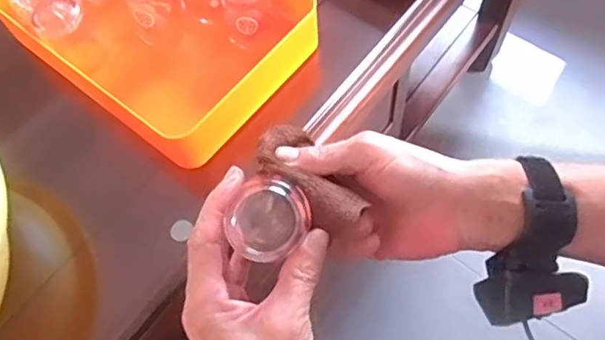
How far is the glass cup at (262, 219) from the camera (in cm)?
36.6
